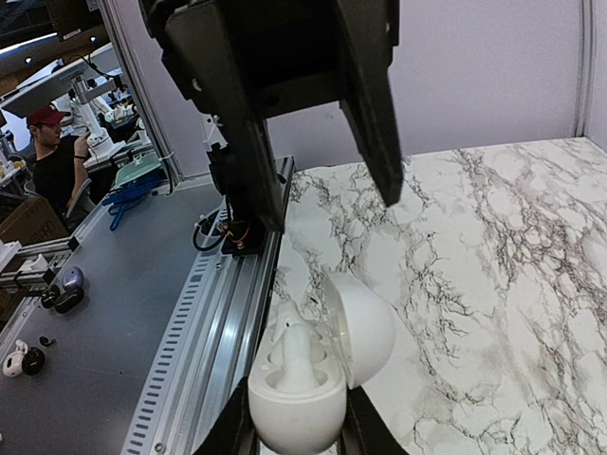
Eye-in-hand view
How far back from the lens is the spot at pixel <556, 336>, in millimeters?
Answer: 254
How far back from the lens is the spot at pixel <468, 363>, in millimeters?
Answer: 270
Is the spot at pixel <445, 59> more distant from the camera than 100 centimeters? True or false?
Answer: False
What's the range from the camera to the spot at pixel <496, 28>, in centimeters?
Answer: 49.2
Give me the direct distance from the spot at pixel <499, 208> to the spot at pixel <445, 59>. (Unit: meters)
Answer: 0.326
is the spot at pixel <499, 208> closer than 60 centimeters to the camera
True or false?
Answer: True
